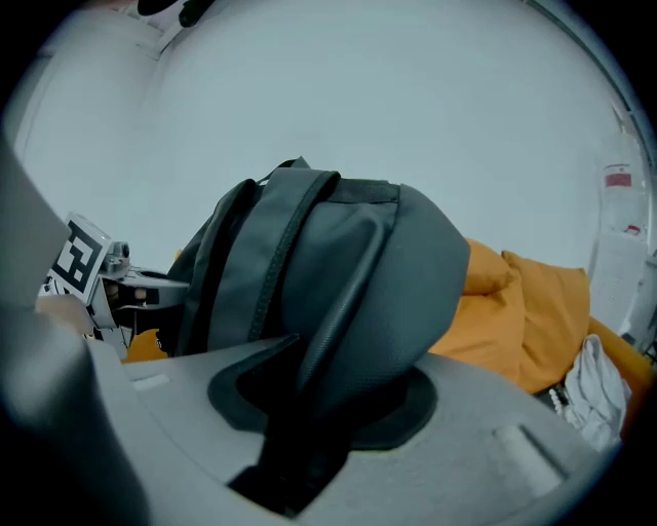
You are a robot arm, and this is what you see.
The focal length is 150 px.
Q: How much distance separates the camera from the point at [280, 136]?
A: 42.0 centimeters
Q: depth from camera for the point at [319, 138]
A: 40.2 centimeters
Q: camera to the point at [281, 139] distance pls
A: 42.2 centimeters
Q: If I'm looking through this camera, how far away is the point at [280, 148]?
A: 43.0 centimeters
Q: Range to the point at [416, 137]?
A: 34.1 centimeters
